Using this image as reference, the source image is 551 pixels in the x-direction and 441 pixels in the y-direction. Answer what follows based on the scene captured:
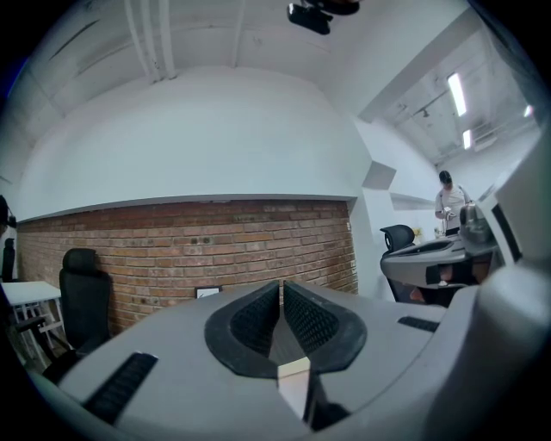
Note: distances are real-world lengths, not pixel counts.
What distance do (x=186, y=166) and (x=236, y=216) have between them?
0.41 meters

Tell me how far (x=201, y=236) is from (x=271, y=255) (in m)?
0.43

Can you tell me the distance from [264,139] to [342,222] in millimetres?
837

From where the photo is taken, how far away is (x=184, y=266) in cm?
61.6

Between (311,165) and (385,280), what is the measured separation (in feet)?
3.27

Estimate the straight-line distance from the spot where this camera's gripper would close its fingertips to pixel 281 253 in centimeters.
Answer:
70.1

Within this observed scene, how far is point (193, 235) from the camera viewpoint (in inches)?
26.21

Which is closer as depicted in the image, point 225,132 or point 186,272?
point 186,272

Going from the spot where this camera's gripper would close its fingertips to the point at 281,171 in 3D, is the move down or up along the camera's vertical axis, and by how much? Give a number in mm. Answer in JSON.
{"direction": "up", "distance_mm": 339}

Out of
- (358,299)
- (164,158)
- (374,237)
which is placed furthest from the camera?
(374,237)

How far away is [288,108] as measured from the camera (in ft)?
2.99

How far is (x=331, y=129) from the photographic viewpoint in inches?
39.08

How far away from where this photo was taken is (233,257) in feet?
2.32

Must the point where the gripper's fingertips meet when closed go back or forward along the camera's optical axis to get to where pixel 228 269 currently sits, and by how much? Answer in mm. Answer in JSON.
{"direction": "forward", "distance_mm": 575}

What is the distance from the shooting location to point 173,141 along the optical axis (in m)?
0.60

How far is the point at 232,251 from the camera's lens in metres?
0.71

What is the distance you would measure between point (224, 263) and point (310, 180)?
727 millimetres

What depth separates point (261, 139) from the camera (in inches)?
29.96

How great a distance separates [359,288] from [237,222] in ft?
3.48

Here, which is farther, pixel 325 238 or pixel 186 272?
pixel 325 238

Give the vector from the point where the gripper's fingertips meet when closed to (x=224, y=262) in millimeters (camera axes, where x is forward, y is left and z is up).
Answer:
(577, 315, -192)

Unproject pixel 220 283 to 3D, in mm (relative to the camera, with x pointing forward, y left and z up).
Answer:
(654, 324, -366)

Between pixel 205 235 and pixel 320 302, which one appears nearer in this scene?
pixel 320 302

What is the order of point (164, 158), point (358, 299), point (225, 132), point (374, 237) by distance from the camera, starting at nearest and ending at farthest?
1. point (358, 299)
2. point (164, 158)
3. point (225, 132)
4. point (374, 237)

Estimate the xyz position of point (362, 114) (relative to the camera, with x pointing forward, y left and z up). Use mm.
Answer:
(839, -742, 925)

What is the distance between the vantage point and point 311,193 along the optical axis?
776 mm

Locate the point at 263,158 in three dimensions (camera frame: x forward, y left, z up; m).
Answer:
(0.735, 0.086, 0.364)
